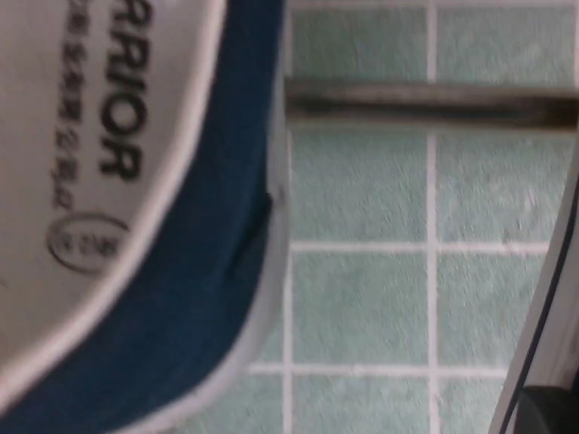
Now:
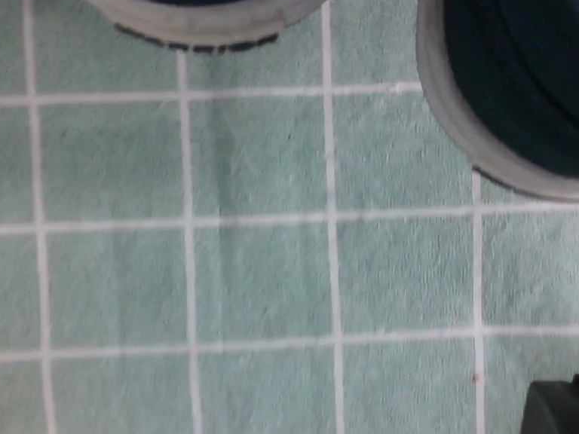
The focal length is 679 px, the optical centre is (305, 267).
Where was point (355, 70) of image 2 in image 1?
[316, 350]
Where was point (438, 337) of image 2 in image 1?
out of view
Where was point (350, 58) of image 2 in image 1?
[312, 338]
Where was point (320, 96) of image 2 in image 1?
[279, 372]
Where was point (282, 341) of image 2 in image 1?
out of view
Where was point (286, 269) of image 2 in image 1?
out of view
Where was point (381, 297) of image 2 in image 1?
out of view
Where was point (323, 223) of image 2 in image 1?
out of view
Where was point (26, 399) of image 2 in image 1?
out of view
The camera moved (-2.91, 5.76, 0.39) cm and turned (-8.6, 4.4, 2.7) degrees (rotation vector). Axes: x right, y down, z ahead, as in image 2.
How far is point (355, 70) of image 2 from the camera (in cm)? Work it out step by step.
Match in image 1: (316, 350)
Lens distortion: small
Without the rotation = (316, 350) rotated by (8.6, -4.4, -2.7) degrees = (265, 248)
Parallax in y = 248 - 70 = 178 px
Pixels from centre = 248 - 267 = -19 px
Depth = (focal length × move down - pixels from centre × move ahead) / parallax = (679 × 5.76 - (-19) × 0.39) / 178 = (3911.04 - (-7.41)) / 178 = 3918.45 / 178 = 22.0 cm
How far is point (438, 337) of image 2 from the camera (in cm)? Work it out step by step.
Match in image 1: out of view, so can't triangulate
Depth ≈ 22.7 cm
